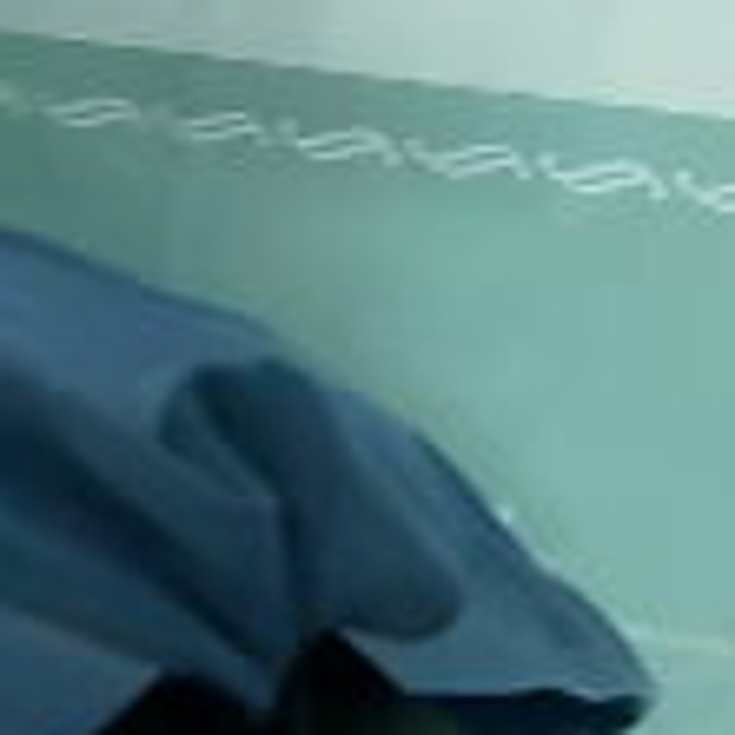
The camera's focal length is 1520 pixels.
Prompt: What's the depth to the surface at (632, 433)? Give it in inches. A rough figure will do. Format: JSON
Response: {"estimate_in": 15}

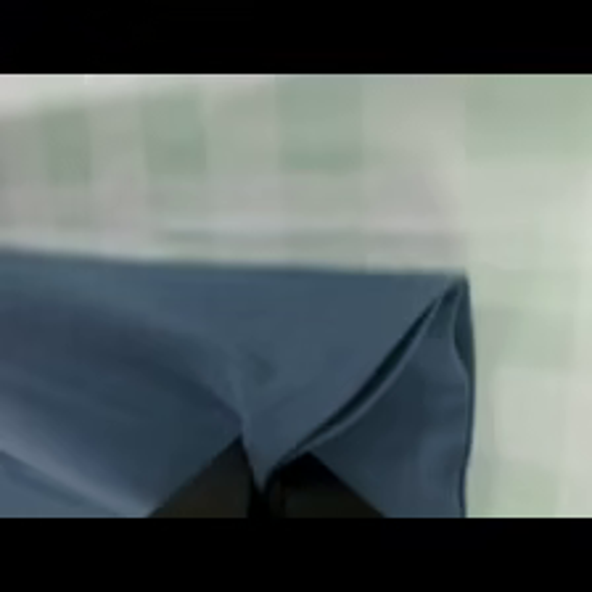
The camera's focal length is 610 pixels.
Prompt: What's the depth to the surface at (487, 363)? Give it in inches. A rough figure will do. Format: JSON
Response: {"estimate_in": 10}

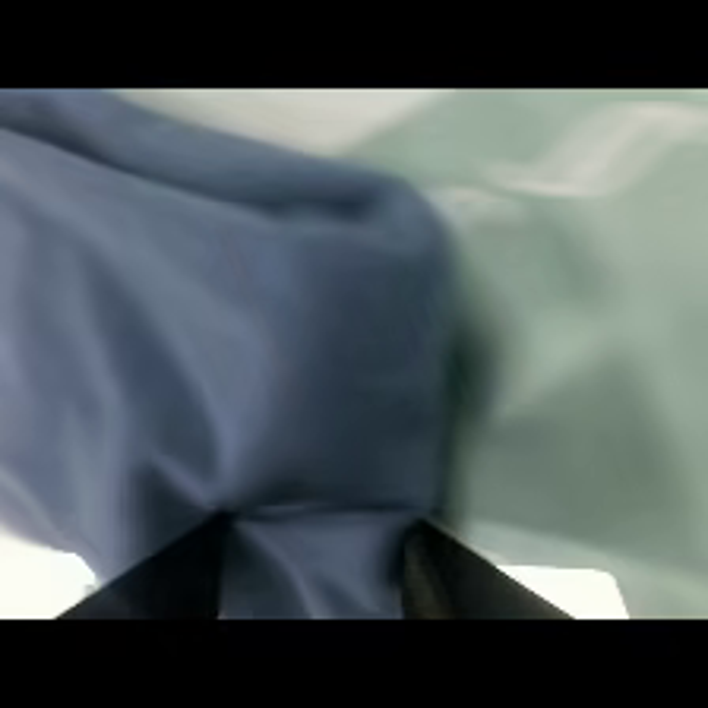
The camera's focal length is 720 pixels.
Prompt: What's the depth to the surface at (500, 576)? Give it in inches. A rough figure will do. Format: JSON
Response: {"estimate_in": 6}

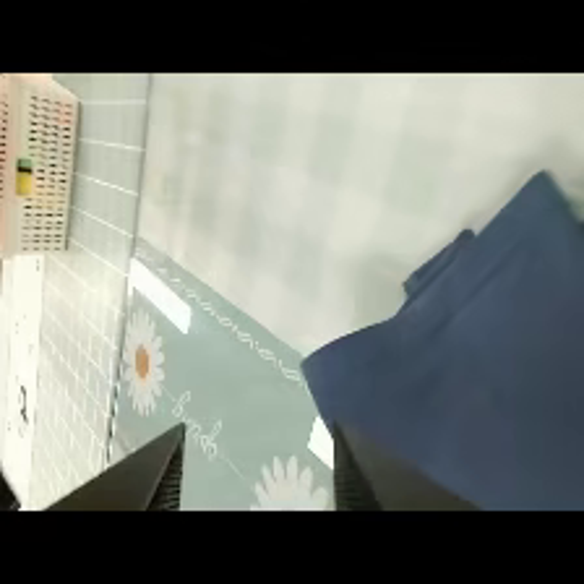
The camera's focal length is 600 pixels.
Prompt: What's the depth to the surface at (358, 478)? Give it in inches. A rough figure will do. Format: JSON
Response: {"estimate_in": 6}

